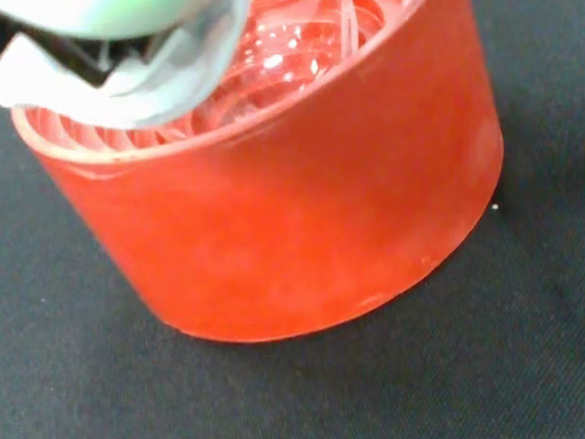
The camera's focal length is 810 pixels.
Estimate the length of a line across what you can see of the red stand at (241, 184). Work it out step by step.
Real size ≈ 8.4 cm
Edge pixels: (111, 254), (482, 55)
Size in pixels = sqrt((482 - 111)^2 + (254 - 55)^2) = 421 px
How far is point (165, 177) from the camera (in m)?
0.136
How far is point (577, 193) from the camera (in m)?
0.164
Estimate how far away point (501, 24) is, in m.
0.210
